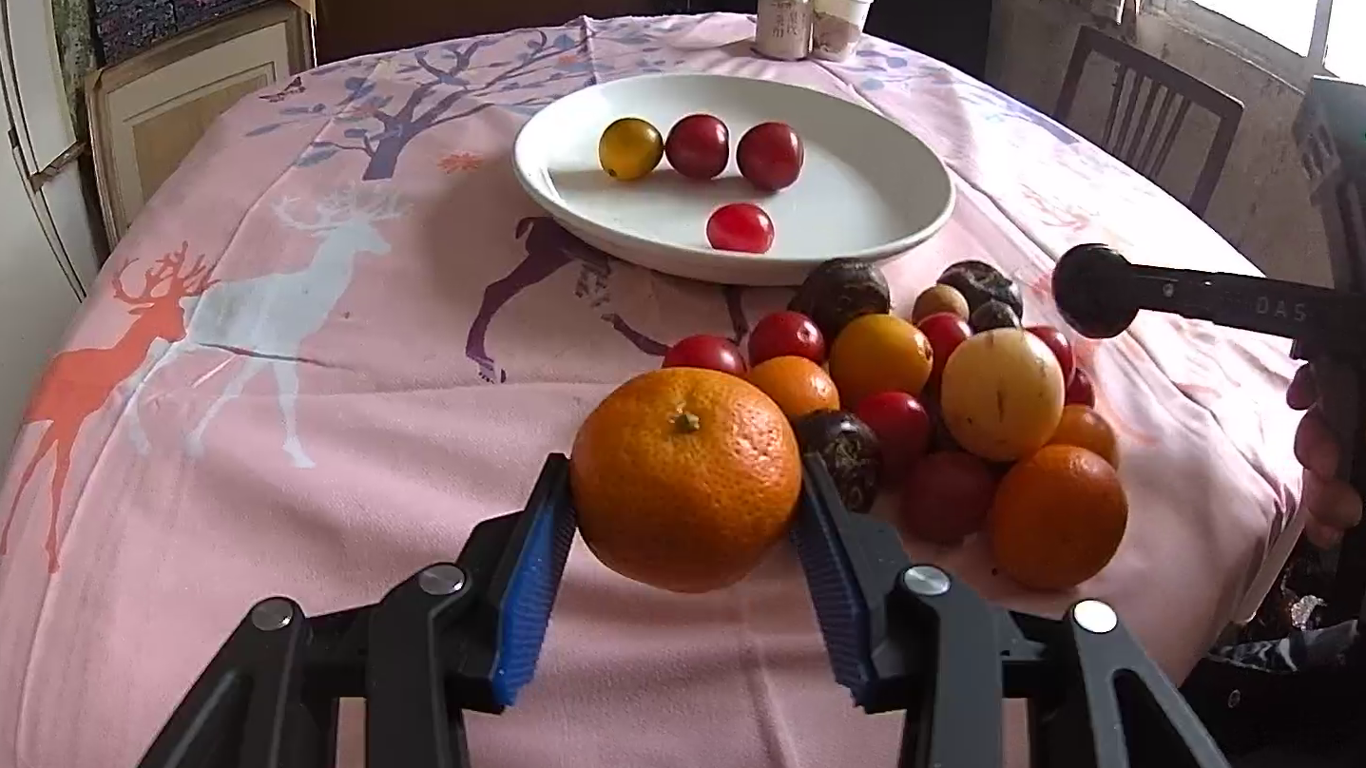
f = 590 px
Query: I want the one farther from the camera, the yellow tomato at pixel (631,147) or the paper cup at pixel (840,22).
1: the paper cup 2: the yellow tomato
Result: 1
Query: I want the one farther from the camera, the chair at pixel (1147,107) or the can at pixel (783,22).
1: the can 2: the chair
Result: 2
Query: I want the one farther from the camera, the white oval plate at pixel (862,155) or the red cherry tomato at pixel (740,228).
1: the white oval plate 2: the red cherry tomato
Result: 1
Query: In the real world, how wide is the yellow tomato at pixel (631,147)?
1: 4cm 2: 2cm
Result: 1
